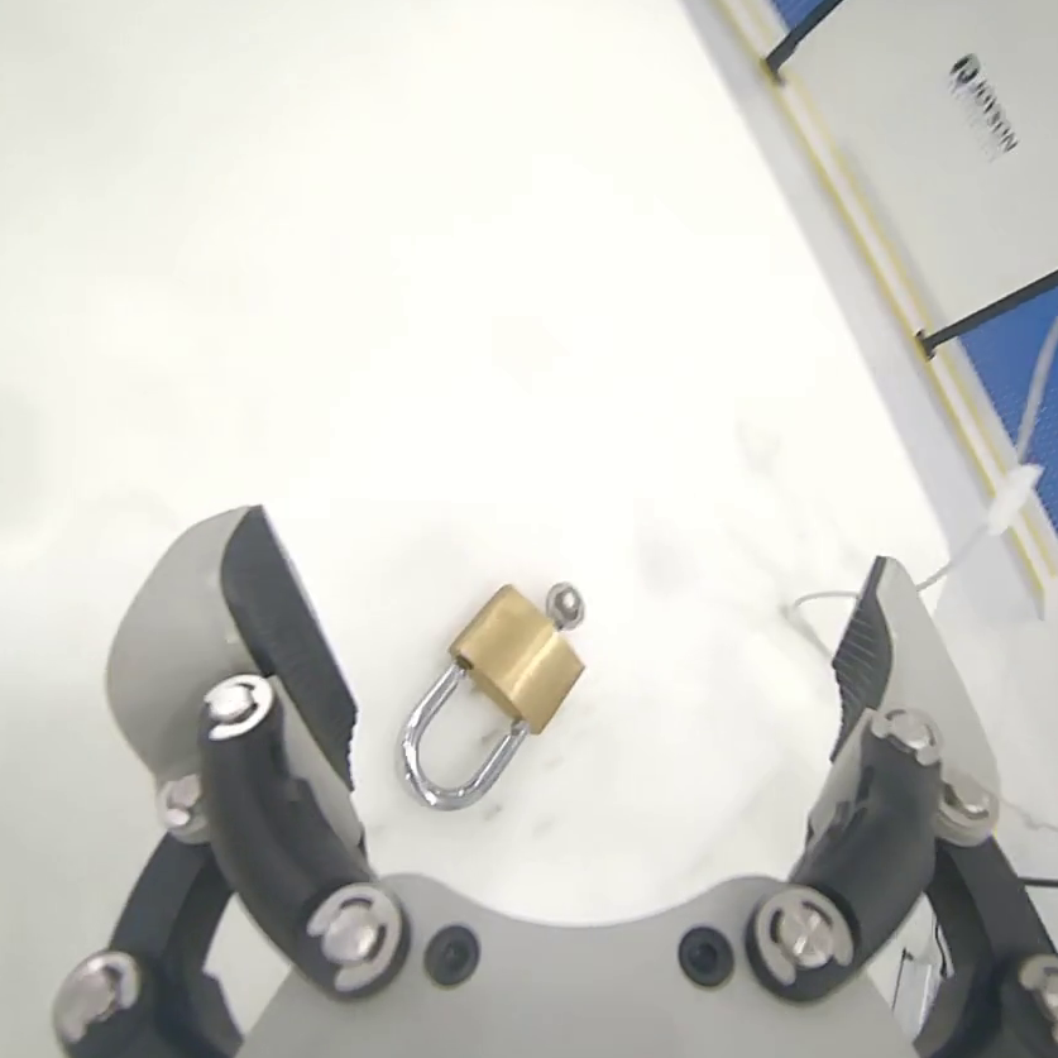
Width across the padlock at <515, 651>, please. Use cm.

around 4.4 centimeters

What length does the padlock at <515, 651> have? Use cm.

around 9.8 centimeters

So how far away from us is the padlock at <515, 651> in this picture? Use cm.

around 21.5 centimeters

